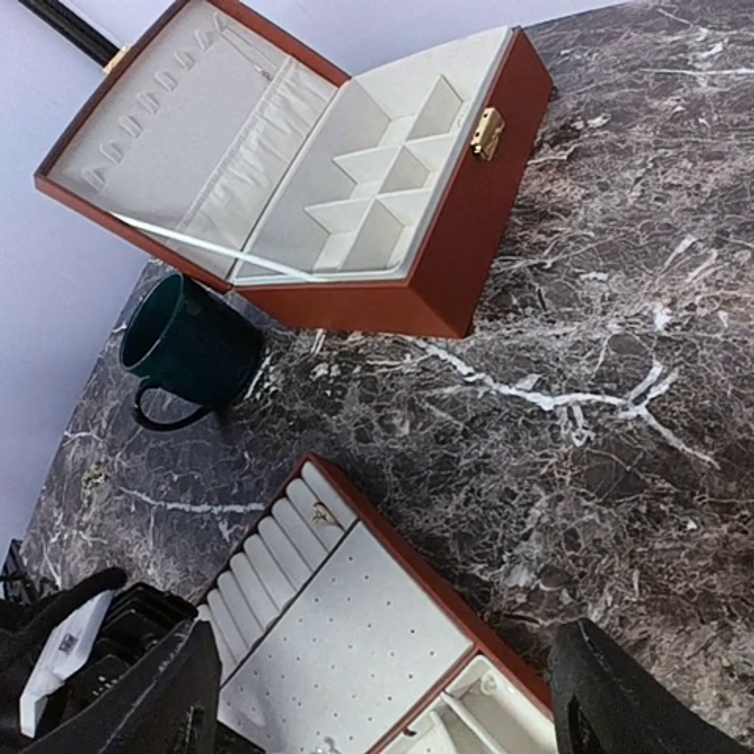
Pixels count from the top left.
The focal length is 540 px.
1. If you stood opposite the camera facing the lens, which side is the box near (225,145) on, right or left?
right
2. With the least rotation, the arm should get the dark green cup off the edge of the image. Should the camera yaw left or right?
right
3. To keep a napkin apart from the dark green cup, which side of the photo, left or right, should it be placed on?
right
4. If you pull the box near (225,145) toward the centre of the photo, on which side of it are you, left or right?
right
